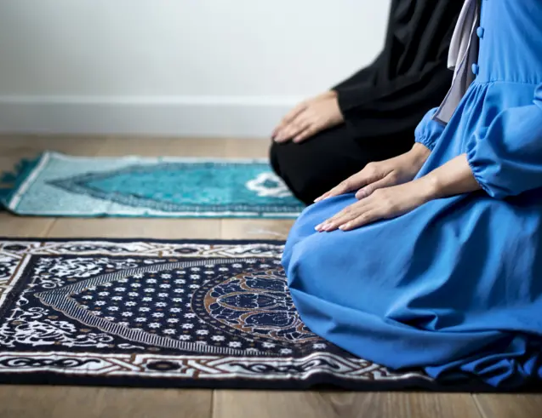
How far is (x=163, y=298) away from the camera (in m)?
1.46

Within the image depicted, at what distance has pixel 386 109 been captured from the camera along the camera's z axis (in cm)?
191

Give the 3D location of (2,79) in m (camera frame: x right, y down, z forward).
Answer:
(-1.09, -0.53, 2.95)

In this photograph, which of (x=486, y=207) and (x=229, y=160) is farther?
(x=229, y=160)

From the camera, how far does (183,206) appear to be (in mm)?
2111

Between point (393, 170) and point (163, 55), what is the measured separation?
1711 mm

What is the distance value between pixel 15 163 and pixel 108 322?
132 centimetres

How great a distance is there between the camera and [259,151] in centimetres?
279

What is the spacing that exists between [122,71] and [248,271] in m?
1.59

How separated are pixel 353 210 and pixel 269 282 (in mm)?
343

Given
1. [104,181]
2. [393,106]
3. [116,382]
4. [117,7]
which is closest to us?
[116,382]

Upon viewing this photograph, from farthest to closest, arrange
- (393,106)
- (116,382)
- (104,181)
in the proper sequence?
1. (104,181)
2. (393,106)
3. (116,382)

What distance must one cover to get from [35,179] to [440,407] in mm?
1621

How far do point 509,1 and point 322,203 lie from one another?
506 mm

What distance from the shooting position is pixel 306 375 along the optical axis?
117 centimetres

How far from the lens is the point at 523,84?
1.18m

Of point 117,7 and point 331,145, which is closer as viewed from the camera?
point 331,145

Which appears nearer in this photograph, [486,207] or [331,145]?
[486,207]

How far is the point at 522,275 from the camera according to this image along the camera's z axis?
3.87 feet

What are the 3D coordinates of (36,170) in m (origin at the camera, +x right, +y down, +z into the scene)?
(-0.78, -0.13, 2.40)

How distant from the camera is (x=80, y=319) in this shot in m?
1.36

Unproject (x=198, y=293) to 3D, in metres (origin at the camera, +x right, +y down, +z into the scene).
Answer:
(-0.15, 0.17, 1.49)

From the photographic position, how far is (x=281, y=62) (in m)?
2.96
